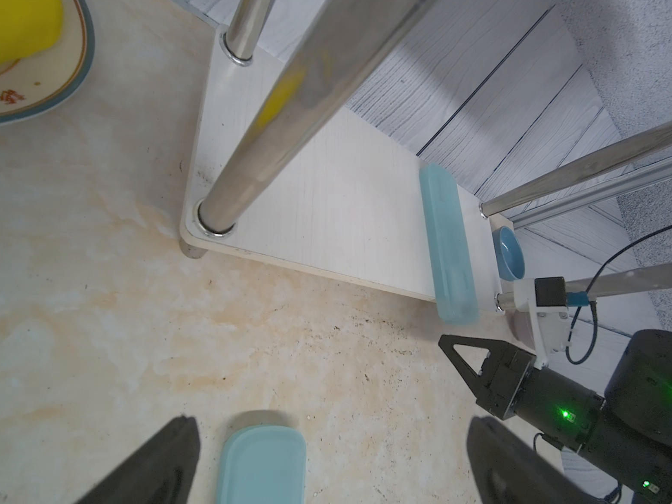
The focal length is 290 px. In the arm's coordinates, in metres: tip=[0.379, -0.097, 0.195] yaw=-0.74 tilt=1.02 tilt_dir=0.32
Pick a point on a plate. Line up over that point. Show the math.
Plate: pixel (3, 94)
Spot straight below the gripper: (183, 399)
Offset right in the picture ≈ -0.147 m
Offset up in the picture ≈ 0.182 m
Picture right, in the arm's axes = (cos(yaw), sin(yaw)) = (cos(-0.74), sin(-0.74)) = (0.738, -0.674)
Picture up, in the arm's axes = (-sin(yaw), cos(yaw)) = (0.674, 0.738)
Move = offset right × picture right + offset up × picture up = -0.147 × (0.738, -0.674) + 0.182 × (0.674, 0.738) = (0.014, 0.233) m
Goal = tip + move = (0.379, -0.097) + (0.014, 0.233) = (0.393, 0.136) m
Distance to move = √(0.014² + 0.233²) = 0.233 m
Lined up to begin with (within 0.02 m)? 0.233 ≥ 0.02, so no
